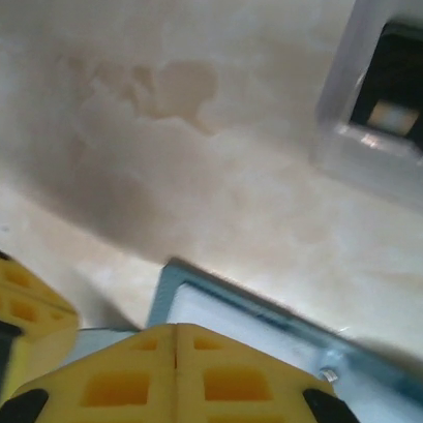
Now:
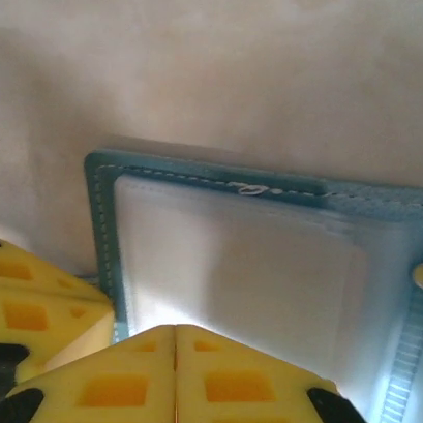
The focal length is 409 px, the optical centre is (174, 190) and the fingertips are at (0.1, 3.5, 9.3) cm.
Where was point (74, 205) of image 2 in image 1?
[142, 287]
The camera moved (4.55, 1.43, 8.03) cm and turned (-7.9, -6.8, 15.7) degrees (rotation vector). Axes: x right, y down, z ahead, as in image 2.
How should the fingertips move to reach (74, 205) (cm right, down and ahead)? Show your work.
Same point in image 1: (142, 287)
Lens distortion: small
Corrected for the turn = (142, 287) rotated by (7.9, 6.8, -15.7) degrees = (210, 228)
Disparity in x = 210 - 74 = 136 px
Pixels from centre = 210 - 174 = 36 px
Depth = (focal length × move right - pixels from centre × move ahead) / disparity = (409 × 4.55 - 36 × 8.03) / 136 = (1860.95 - 289.08) / 136 = 1571.87 / 136 = 11.6 cm
Right of the camera = (x - centre x) × depth / focal length = (74 - 174) × 11.6 / 409 = -2.8 cm
Down from the camera = (y - centre y) × depth / focal length = (205 - 190) × 11.6 / 409 = 0.4 cm
From the fingertips = (right, down, depth) - fingertips = (-2.8, 0.4, 11.6) - (0.1, 3.5, 9.3) = (-2.9, -3.1, 2.3) cm
Would closing now pinch that exact spot? no
